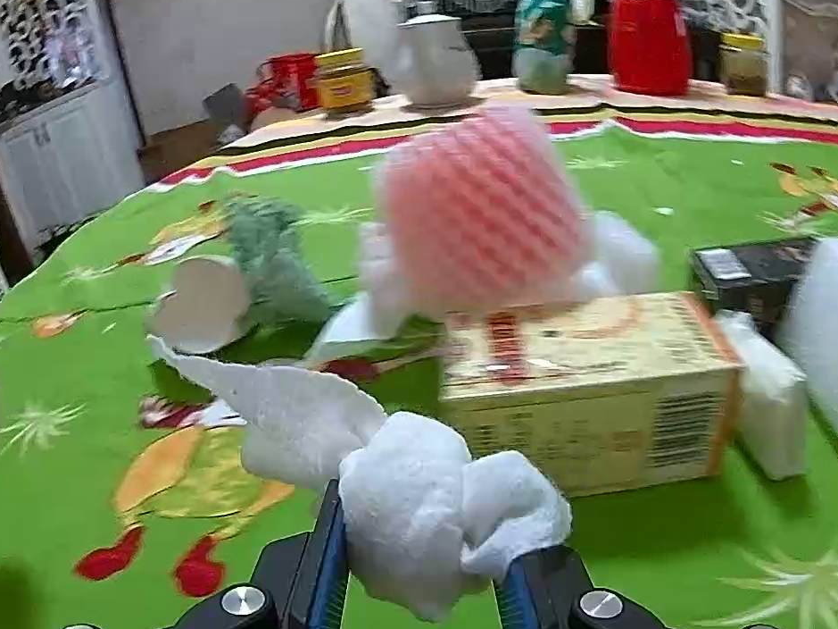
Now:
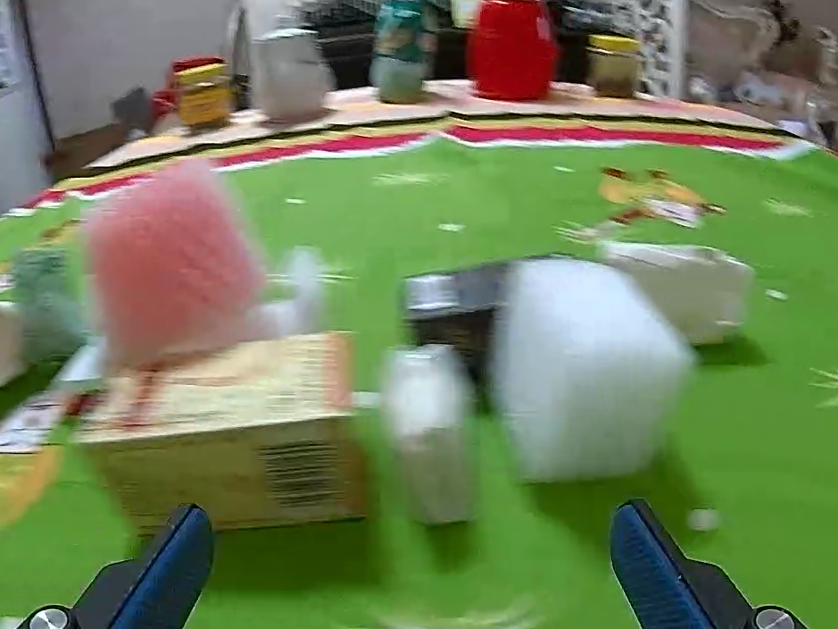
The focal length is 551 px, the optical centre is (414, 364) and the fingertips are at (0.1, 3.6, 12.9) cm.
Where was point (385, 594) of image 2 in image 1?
[754, 544]
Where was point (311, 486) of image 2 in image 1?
[688, 442]
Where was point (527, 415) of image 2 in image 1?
out of view
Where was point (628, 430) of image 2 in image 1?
out of view
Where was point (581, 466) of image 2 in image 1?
out of view
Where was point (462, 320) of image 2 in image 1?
[761, 290]
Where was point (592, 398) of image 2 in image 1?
out of view
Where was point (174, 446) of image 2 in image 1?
[572, 399]
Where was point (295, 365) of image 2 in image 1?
[663, 320]
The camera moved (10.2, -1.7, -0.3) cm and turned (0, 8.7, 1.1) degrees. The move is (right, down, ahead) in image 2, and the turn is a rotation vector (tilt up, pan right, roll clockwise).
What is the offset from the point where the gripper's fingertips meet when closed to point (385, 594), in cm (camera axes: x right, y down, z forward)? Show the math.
Match in image 1: (754, 544)
Lens distortion: too large to triangulate
Estimated depth ≈ 17.2 cm
Right of the camera ≈ -0.9 cm
Down from the camera ≈ 7.7 cm
From the fingertips = (right, down, depth) - fingertips = (-0.9, 7.7, 17.2) - (0.1, 3.6, 12.9) = (-1.0, 4.1, 4.3) cm
Would closing now pinch that exact spot? no
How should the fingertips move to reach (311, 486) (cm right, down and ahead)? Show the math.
Match in image 1: (688, 442)
Lens distortion: too large to triangulate
Estimated depth ≈ 18.4 cm
Right of the camera = (x - centre x) · depth / focal length = (311 - 414) · 18.4 / 551 = -3.4 cm
Down from the camera = (y - centre y) · depth / focal length = (486 - 364) · 18.4 / 551 = 4.1 cm
From the fingertips = (right, down, depth) - fingertips = (-3.4, 4.1, 18.4) - (0.1, 3.6, 12.9) = (-3.5, 0.5, 5.5) cm
Would closing now pinch that exact spot? no
